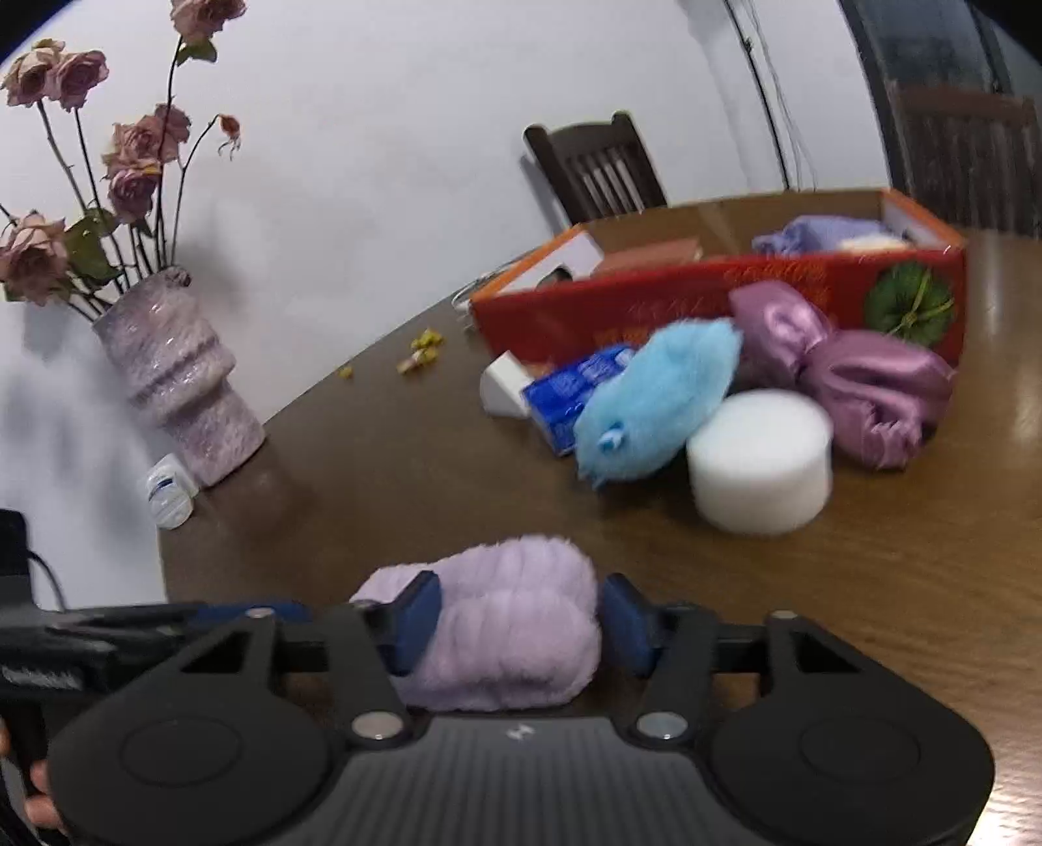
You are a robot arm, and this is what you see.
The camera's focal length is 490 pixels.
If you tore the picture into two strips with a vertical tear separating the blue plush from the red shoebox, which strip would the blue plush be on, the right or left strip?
left
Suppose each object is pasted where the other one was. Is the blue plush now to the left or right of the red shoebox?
right
